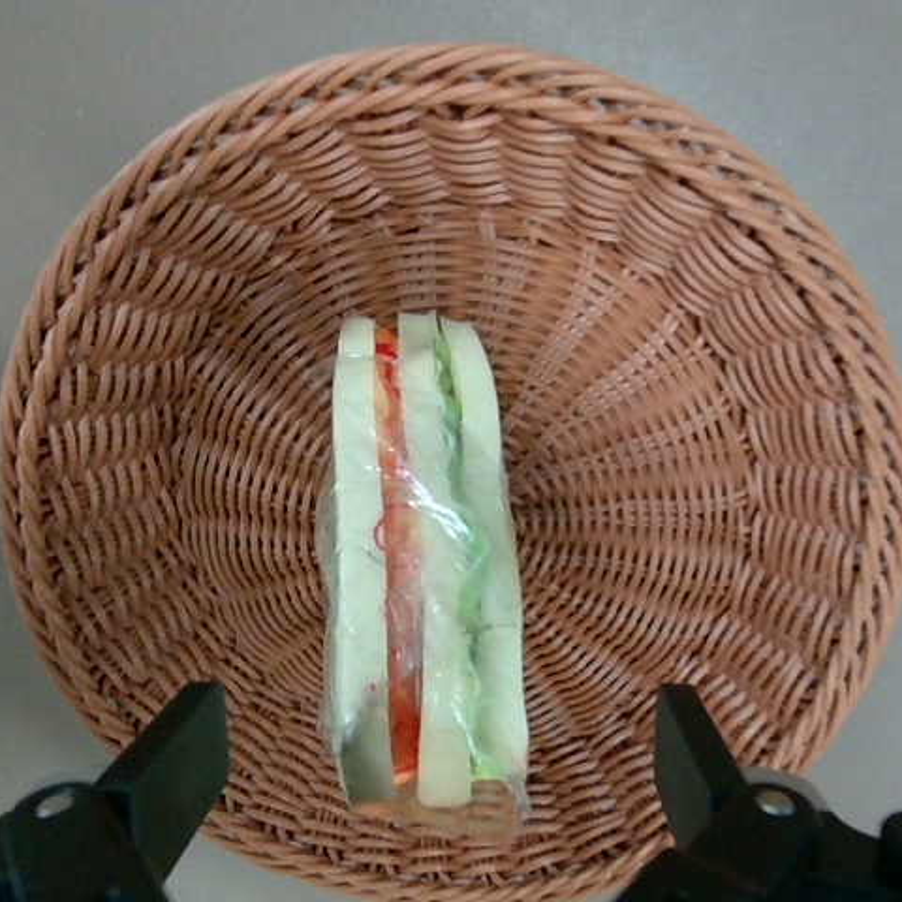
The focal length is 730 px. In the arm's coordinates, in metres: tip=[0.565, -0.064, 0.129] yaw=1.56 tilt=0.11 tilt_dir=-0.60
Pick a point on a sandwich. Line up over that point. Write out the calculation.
Sandwich: pixel (418, 602)
Where the gripper would land: (454, 659)
Error right in the picture: about -0.010 m
Error up in the picture: about 0.011 m
Picture right, in the arm's axes = (cos(yaw), sin(yaw)) = (cos(1.56), sin(1.56)) = (0.011, 1.000)
Picture up, in the arm's axes = (-sin(yaw), cos(yaw)) = (-1.000, 0.011)
Move = error right * picture right + error up * picture up = -0.010 * (0.011, 1.000) + 0.011 * (-1.000, 0.011) = (-0.011, -0.010) m
Goal = tip + move = (0.565, -0.064) + (-0.011, -0.010) = (0.554, -0.074) m
Length of the move = sqrt((-0.011)^2 + (-0.010)^2) = 0.015 m
Already lined up (within 0.02 m)? 0.015 < 0.02, so yes
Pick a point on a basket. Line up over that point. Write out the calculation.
Basket: pixel (703, 376)
Where the gripper would land: (454, 659)
Error right in the picture: about 0.079 m
Error up in the picture: about 0.054 m
Picture right, in the arm's axes = (cos(yaw), sin(yaw)) = (cos(1.56), sin(1.56)) = (0.011, 1.000)
Picture up, in the arm's axes = (-sin(yaw), cos(yaw)) = (-1.000, 0.011)
Move = error right * picture right + error up * picture up = 0.079 * (0.011, 1.000) + 0.054 * (-1.000, 0.011) = (-0.053, 0.080) m
Goal = tip + move = (0.565, -0.064) + (-0.053, 0.080) = (0.512, 0.016) m
Length of the move = sqrt((-0.053)^2 + 0.080^2) = 0.096 m
Already lined up (within 0.02 m)? 0.096 >= 0.02, so no
